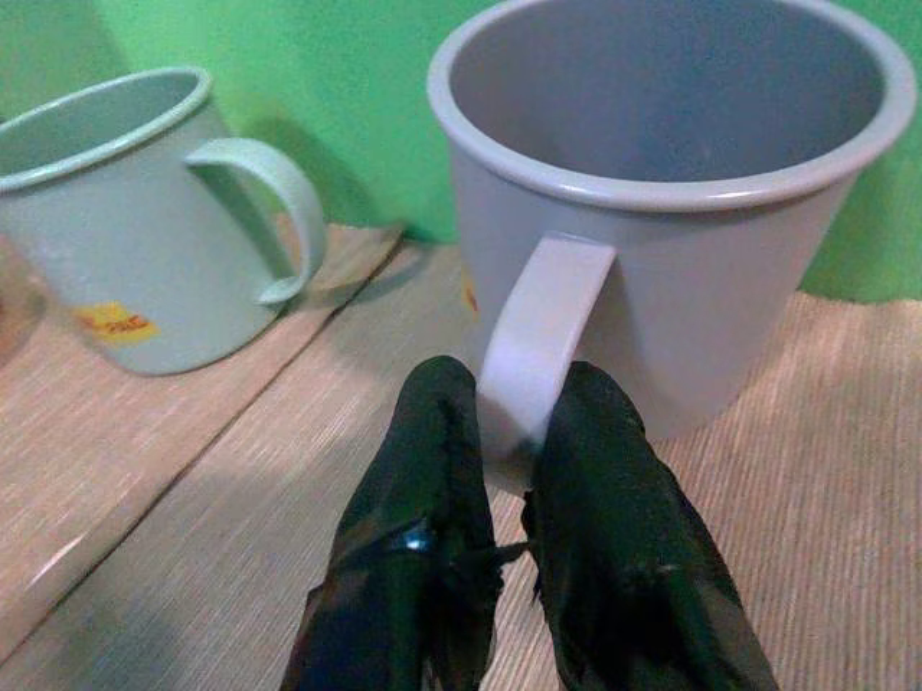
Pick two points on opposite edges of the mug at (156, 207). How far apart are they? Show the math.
Real size ≈ 10.5 cm
Edges: (64, 97), (259, 331)
Size in pixels = √((259 - 64)² + (331 - 97)²) = 305 px
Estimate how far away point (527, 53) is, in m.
0.151
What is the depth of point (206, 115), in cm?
18.3
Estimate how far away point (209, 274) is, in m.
0.199
